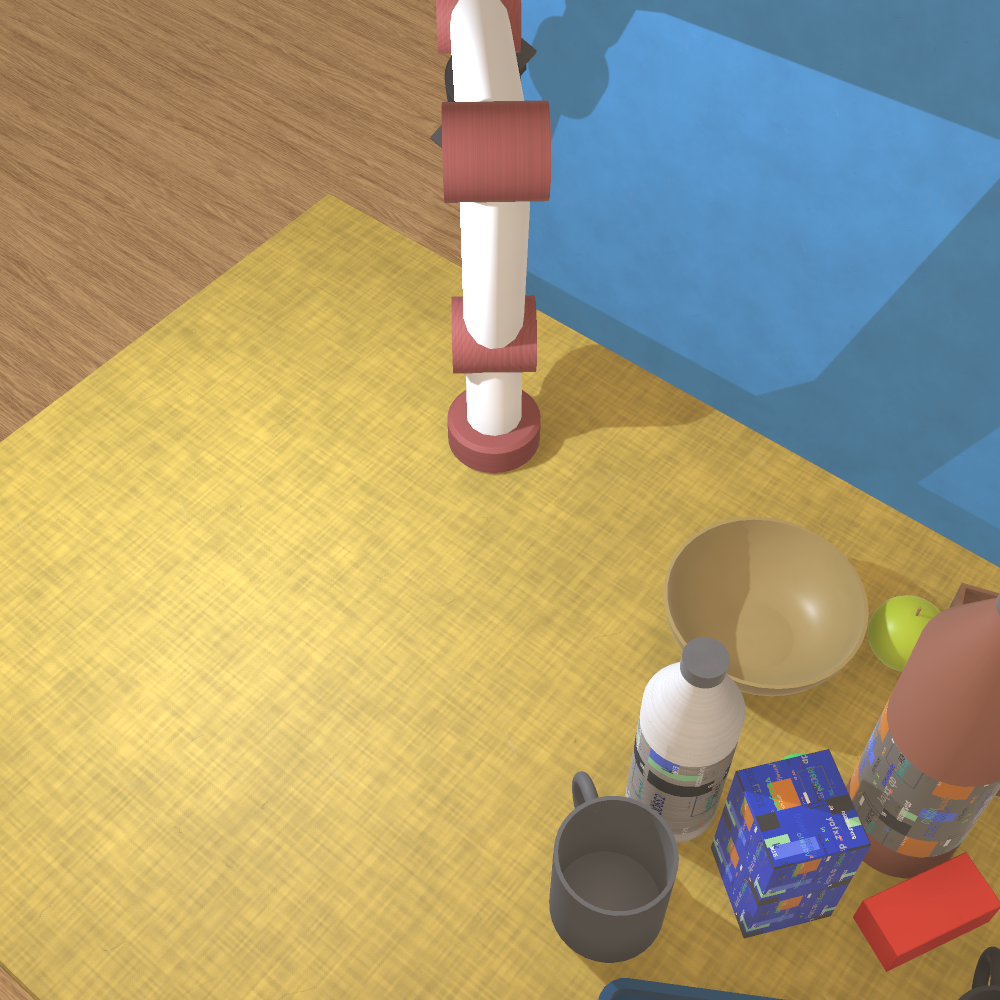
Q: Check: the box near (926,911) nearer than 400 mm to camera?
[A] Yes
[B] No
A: B
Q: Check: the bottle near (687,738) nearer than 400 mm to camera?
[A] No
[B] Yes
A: A
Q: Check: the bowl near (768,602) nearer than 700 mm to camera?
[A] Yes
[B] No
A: B
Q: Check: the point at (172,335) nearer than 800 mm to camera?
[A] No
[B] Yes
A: A
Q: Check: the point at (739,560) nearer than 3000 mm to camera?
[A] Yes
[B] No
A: A
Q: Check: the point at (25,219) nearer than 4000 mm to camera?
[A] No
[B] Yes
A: B
